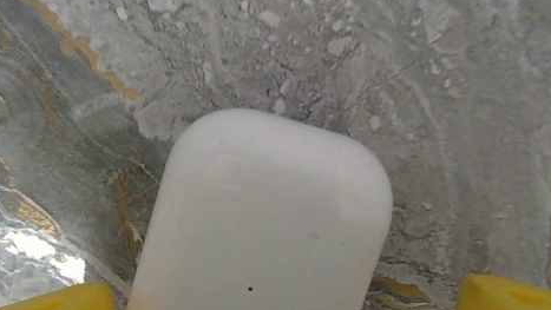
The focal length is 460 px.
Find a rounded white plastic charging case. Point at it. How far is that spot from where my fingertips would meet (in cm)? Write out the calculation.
Where the fingertips would meet: pixel (285, 300), depth ≈ 9.4 cm
Rounded white plastic charging case: pixel (256, 256), depth ≈ 8.1 cm
Ahead = object depth - fingertip depth = 8.1 - 9.4 = -1.3 cm
Right of the fingertips ≈ -0.5 cm
Down from the fingertips ≈ -1.3 cm
Distance = sqrt(ahead^2 + right^2 + down^2) = sqrt((-1.3)^2 + (-0.5)^2 + (-1.3)^2) = 1.9 cm
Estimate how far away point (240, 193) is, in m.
0.081
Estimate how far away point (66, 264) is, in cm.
10.4
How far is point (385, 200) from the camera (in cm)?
8.4
